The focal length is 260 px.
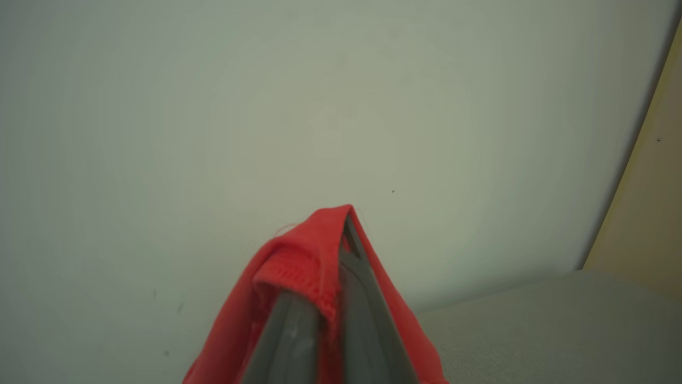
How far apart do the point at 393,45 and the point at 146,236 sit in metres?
0.453

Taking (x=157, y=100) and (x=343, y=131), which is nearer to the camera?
(x=157, y=100)

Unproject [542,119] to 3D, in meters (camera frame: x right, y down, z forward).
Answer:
(0.393, -0.182, 0.497)

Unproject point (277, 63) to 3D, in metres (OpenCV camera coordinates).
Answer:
(-0.083, -0.197, 0.344)

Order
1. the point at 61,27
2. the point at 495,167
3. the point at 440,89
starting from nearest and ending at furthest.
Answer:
the point at 61,27, the point at 440,89, the point at 495,167

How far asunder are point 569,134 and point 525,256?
297mm

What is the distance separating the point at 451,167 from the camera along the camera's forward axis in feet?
1.587

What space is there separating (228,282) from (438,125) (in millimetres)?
446

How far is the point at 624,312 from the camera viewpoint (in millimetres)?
426

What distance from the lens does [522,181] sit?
54.7cm

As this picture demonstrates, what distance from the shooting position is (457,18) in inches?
14.88

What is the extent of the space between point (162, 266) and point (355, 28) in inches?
17.62

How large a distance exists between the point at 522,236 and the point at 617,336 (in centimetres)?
27.5

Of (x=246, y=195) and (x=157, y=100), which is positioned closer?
(x=157, y=100)

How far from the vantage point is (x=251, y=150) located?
376 mm

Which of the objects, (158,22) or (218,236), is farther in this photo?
(218,236)

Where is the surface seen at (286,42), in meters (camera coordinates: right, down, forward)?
(-0.071, -0.221, 0.336)

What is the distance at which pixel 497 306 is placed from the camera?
443 millimetres

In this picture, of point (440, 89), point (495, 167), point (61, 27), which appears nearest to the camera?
point (61, 27)

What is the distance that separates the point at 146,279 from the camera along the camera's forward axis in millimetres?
398

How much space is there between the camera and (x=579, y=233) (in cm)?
68.7

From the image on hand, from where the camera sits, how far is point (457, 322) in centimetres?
40.3

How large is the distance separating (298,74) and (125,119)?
227 mm
